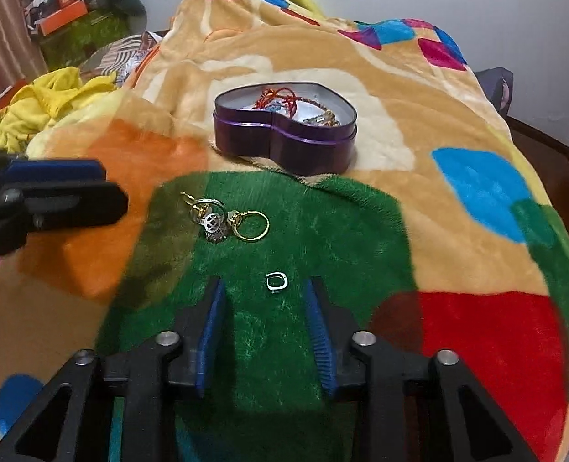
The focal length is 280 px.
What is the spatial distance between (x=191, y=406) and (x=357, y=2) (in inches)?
59.74

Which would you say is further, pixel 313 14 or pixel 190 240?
pixel 313 14

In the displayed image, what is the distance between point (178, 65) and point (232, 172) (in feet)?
0.653

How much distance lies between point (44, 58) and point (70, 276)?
6.226ft

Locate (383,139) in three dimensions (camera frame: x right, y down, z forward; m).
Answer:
(0.080, -0.071, 0.207)

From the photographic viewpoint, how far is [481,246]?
0.133 m

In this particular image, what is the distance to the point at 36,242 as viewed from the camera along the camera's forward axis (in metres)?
0.112

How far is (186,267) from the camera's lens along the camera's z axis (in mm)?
134

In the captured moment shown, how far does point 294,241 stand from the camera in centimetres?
14.4

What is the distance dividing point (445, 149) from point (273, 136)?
14.5 centimetres

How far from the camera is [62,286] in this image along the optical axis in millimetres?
108

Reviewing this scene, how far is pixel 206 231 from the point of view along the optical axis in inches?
5.76

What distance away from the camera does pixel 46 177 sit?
0.301 ft

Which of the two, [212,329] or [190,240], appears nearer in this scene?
[212,329]

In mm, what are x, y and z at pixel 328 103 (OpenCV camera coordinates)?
(35, -98, 200)

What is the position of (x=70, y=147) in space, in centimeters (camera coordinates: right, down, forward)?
(-14.7, -5.7, 14.7)

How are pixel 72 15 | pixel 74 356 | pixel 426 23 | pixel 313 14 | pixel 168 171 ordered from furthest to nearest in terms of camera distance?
pixel 72 15
pixel 313 14
pixel 426 23
pixel 168 171
pixel 74 356

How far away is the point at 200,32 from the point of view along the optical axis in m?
0.470

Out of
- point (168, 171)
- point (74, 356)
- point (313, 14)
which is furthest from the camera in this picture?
point (313, 14)

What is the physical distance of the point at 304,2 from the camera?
1023 mm

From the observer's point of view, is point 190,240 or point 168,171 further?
point 168,171

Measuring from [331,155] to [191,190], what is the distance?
0.287ft

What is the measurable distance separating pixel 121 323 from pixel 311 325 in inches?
3.32
